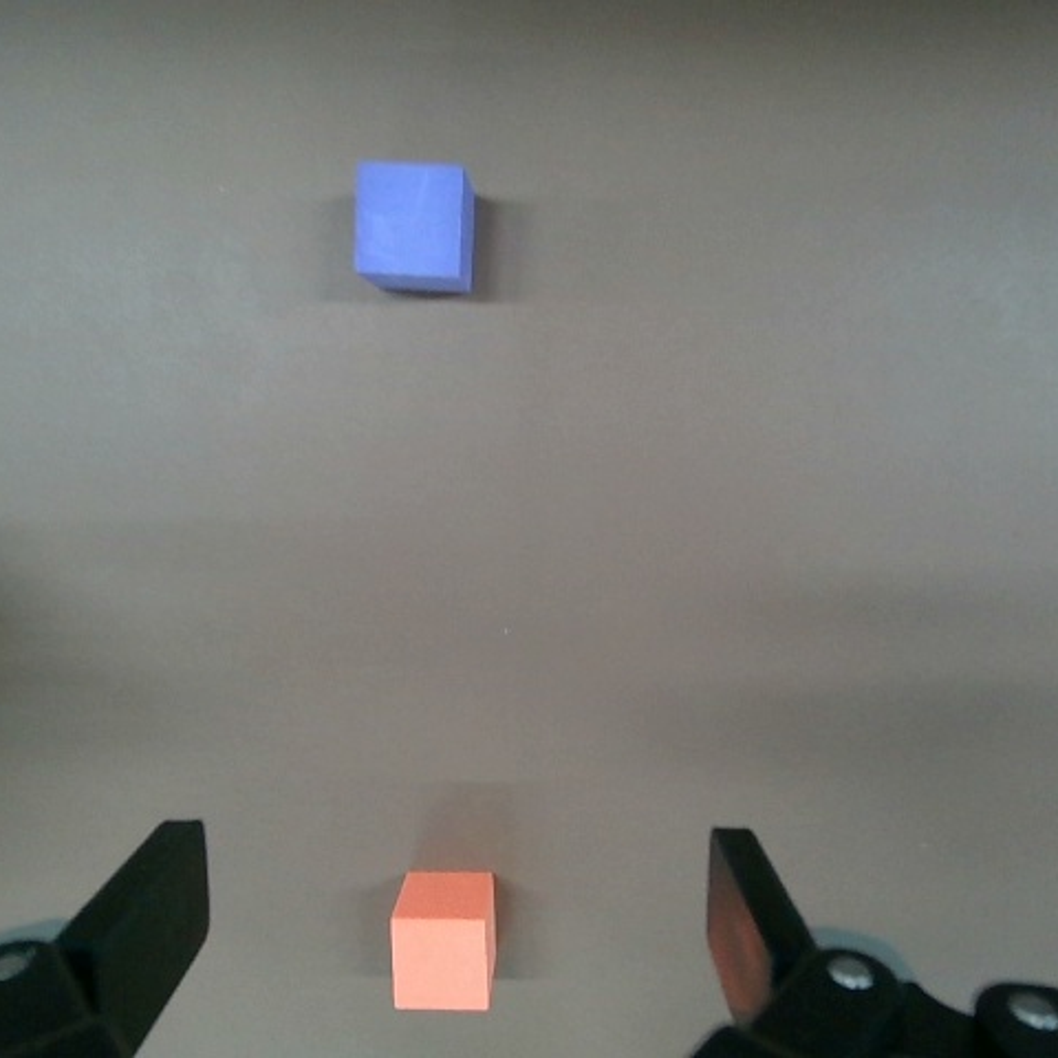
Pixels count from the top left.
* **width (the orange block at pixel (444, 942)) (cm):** 7
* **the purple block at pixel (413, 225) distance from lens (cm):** 47
